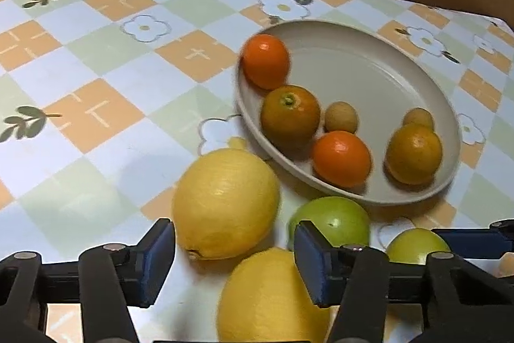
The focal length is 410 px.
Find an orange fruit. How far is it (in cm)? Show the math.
Location: (339, 155)
Edges: (314, 145), (370, 172)
Apparent size = sqrt((370 - 314)**2 + (172 - 145)**2) = 62 px
True size ~ 4.2 cm
Depth = focal length * true size / apparent size = 410 * 4.2 / 62 = 27.8 cm
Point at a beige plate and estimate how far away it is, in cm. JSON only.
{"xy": [342, 62], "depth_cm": 36.3}
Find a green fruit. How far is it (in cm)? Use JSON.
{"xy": [339, 217], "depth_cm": 21.5}
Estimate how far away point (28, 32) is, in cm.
32.7
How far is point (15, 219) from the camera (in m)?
0.218
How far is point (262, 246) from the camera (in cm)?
24.0
